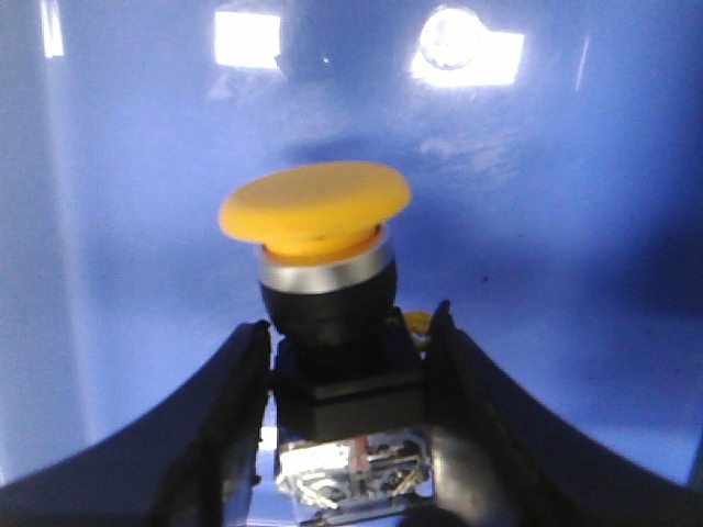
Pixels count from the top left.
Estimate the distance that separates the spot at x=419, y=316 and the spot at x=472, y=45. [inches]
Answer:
Roughly 2.9 in in a straight line.
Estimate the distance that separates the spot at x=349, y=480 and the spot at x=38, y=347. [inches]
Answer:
Roughly 4.5 in in a straight line.
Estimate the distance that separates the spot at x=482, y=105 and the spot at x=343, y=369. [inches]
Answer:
Roughly 3.3 in in a straight line.
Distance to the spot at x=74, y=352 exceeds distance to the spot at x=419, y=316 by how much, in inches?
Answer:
Close to 1.5 in.
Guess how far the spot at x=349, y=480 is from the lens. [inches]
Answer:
4.6 in from the camera.
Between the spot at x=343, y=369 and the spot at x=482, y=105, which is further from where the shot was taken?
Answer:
The spot at x=482, y=105 is the farther one.
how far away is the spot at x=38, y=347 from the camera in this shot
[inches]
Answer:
6.7 in or so.
